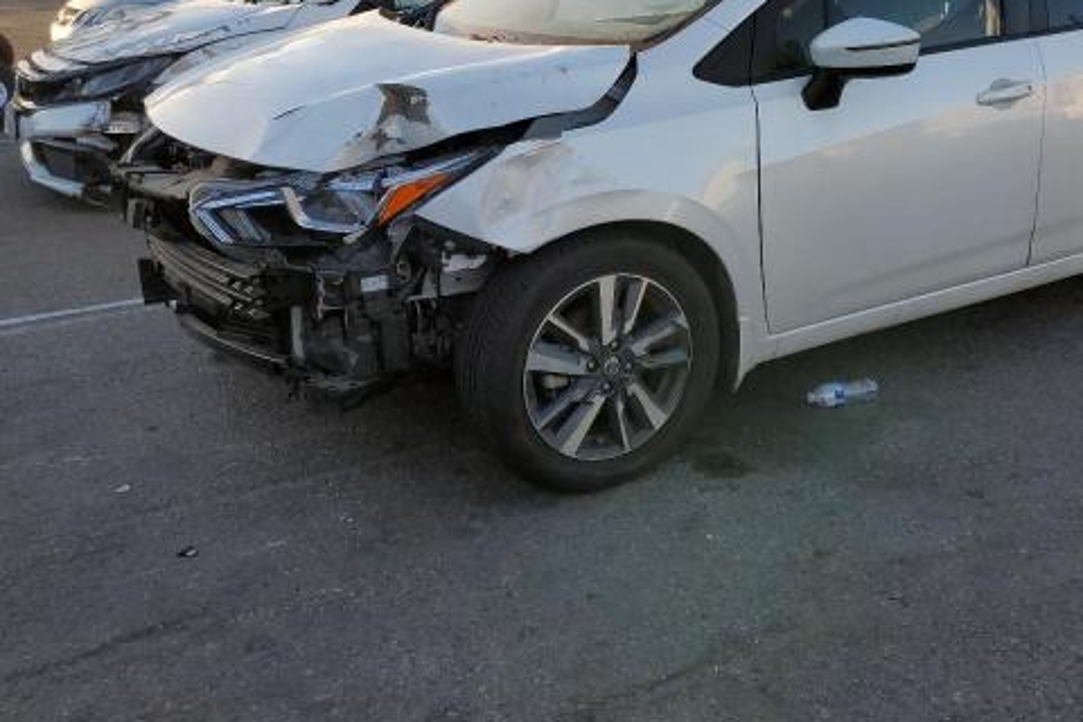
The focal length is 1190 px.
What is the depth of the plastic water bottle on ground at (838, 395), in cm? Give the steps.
Endpoints: (805, 398), (878, 390)
Real span ≈ 25.5 cm
Span in the image = √((878 − 805)² + (398 − 390)²) = 73 px
Depth = focal length × real span / span in the image = 1190 × 25.5 / 73 = 415.7 cm
